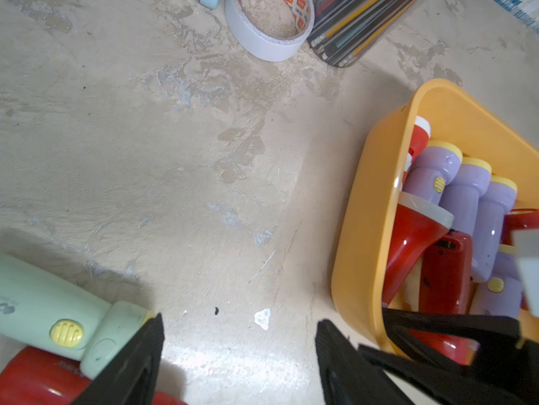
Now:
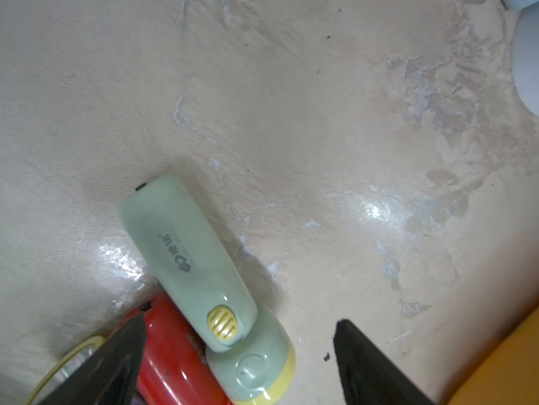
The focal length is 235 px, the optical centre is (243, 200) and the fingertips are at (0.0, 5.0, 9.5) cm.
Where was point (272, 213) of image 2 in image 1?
[106, 230]
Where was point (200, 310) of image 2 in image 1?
[41, 335]
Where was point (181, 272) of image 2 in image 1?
[6, 315]
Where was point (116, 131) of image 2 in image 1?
out of view
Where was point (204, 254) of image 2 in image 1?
[28, 291]
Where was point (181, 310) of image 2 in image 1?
[33, 345]
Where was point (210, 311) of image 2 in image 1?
[50, 331]
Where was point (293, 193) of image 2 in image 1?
[116, 206]
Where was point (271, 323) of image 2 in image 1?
[119, 311]
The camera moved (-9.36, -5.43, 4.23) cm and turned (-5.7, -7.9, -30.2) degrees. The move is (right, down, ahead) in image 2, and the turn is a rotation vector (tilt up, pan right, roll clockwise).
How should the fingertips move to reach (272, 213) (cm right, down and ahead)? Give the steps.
Match in image 1: (106, 230)
Lens distortion: small
Without the rotation = (106, 230) rotated by (5.7, 7.9, 30.2) degrees = (154, 146)
Shift in x = 154 - 272 = -118 px
Pixels from centre = 154 - 243 = -89 px
Depth = (focal length × move right - pixels from centre × move ahead) / shift = (235 × (-9.36) - (-89) × 4.23) / (-118) = (-2199.6 - (-376.47)) / (-118) = -1823.13 / (-118) = 15.5 cm
Right of the camera = (x - centre x) × depth / focal length = (272 - 243) × 15.5 / 235 = 1.9 cm
Down from the camera = (y - centre y) × depth / focal length = (213 - 200) × 15.5 / 235 = 0.9 cm
From the fingertips = (right, down, depth) - fingertips = (1.9, 0.9, 15.5) - (0.0, 5.0, 9.5) = (1.9, -4.1, 6.0) cm
Between the fingers? no
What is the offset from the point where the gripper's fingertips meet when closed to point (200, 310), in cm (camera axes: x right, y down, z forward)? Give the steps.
Match in image 1: (41, 335)
Lens distortion: small
Without the rotation = (41, 335) rotated by (5.7, 7.9, 30.2) degrees = (67, 200)
Shift in x = 67 - 200 = -133 px
Pixels from centre = 67 - 243 = -176 px
Depth = (focal length × move right - pixels from centre × move ahead) / shift = (235 × (-9.36) - (-176) × 4.23) / (-133) = (-2199.6 - (-744.48)) / (-133) = -1455.12 / (-133) = 10.9 cm
Right of the camera ≈ -2.0 cm
Down from the camera ≈ 4.8 cm
From the fingertips = (right, down, depth) - fingertips = (-2.0, 4.8, 10.9) - (0.0, 5.0, 9.5) = (-2.0, -0.2, 1.4) cm
Between the fingers? maybe
